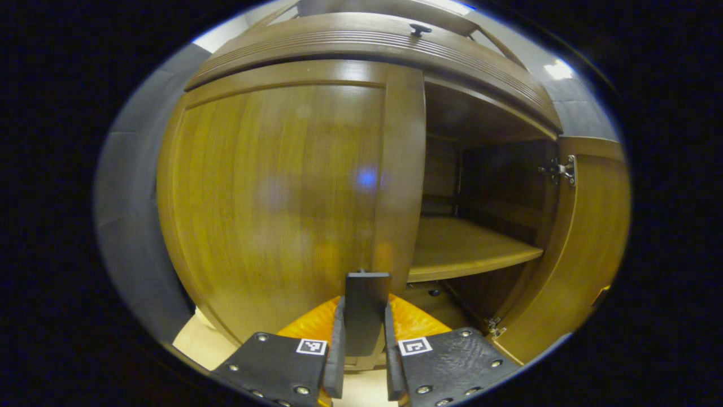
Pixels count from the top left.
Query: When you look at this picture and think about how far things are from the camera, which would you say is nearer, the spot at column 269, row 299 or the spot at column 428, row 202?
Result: spot at column 269, row 299
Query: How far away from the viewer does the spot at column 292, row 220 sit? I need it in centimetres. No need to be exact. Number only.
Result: 14
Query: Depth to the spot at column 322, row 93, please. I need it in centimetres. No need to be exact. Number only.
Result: 12
